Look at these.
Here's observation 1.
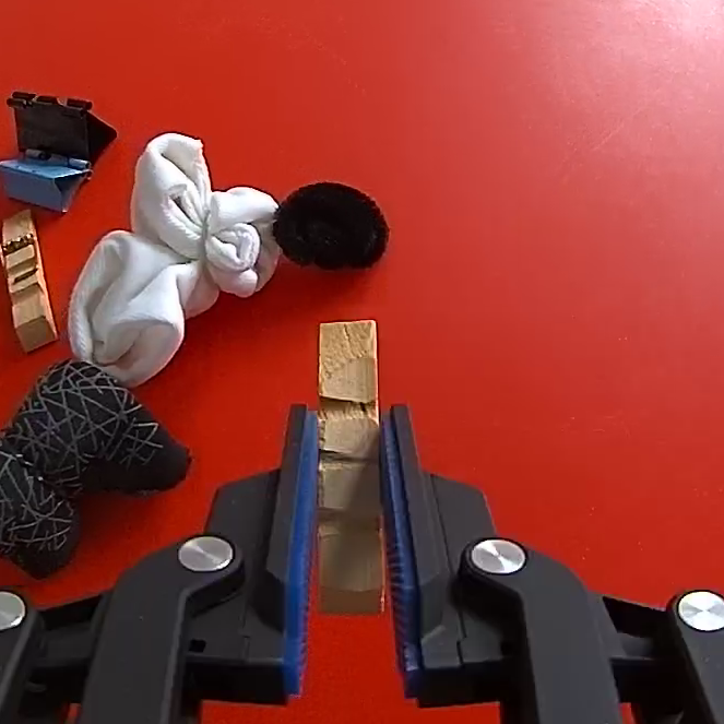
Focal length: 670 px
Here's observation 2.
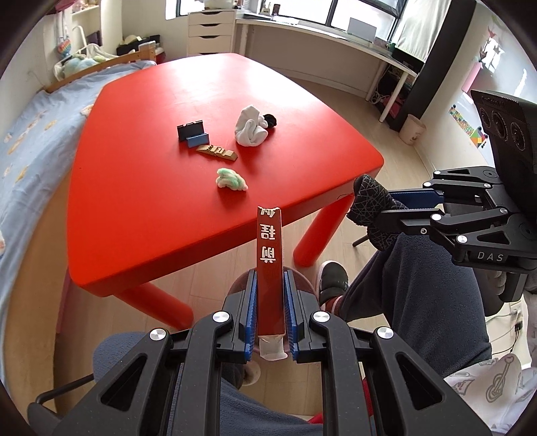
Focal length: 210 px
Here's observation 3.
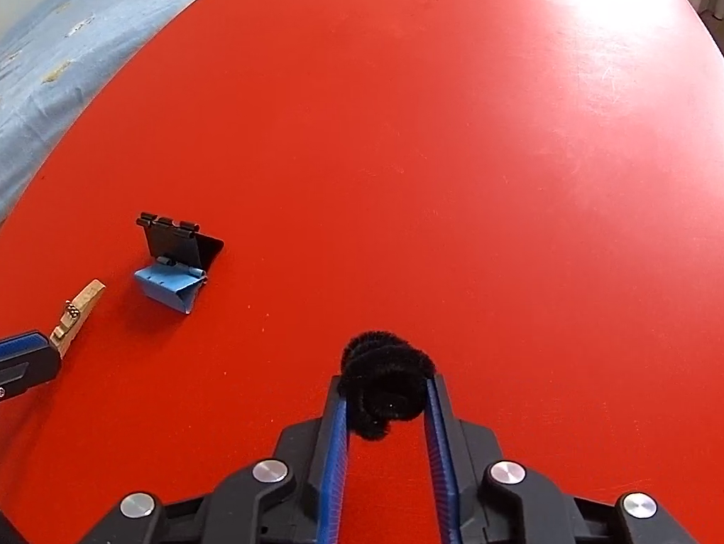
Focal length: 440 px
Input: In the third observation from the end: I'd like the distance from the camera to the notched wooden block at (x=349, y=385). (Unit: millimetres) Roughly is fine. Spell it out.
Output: one hundred twenty-seven millimetres
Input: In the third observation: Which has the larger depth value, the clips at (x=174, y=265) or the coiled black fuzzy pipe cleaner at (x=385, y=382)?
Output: the clips
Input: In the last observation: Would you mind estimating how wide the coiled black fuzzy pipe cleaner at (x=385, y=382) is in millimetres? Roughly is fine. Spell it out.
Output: twenty-three millimetres
